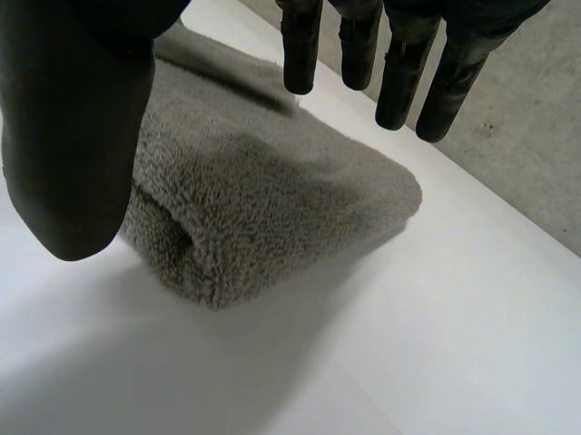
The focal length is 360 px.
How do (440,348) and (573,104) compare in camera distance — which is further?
(573,104)

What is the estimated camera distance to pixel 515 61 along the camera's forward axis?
53.4 cm

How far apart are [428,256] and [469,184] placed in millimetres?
331

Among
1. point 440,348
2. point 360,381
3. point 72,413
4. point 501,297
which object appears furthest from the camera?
point 501,297

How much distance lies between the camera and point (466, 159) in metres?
0.604

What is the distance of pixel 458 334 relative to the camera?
0.719 ft

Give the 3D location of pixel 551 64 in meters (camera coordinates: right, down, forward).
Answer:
(0.381, -0.217, 0.511)

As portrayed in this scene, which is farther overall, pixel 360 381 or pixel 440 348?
pixel 440 348

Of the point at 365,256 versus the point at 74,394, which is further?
the point at 365,256

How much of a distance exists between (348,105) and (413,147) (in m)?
0.118

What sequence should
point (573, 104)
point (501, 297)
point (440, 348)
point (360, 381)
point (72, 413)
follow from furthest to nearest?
point (573, 104) → point (501, 297) → point (440, 348) → point (360, 381) → point (72, 413)

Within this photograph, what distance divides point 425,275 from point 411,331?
60mm

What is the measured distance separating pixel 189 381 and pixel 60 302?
0.056 meters

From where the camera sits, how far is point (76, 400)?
0.366ft

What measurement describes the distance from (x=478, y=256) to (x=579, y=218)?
0.346 meters

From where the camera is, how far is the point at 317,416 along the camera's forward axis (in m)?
0.139

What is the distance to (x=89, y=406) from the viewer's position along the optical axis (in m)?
0.112

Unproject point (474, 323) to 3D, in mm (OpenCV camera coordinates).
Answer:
(125, 73, 237)

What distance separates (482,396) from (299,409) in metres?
0.114

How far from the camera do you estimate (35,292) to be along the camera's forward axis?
130 millimetres

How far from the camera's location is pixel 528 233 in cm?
49.3

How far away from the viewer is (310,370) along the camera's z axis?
0.152 m

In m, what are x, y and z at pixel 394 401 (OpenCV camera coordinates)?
(0.048, 0.084, 0.159)
